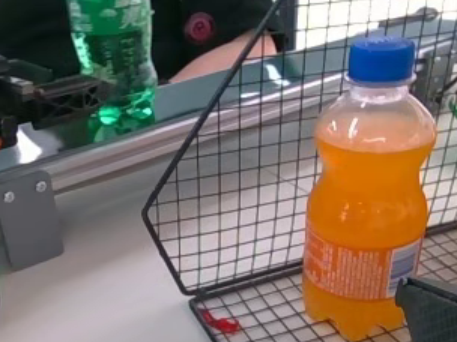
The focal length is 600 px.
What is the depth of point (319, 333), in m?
0.345
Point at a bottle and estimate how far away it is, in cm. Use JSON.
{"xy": [376, 131], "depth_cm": 27.8}
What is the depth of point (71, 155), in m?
0.428
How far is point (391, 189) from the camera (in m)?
0.285
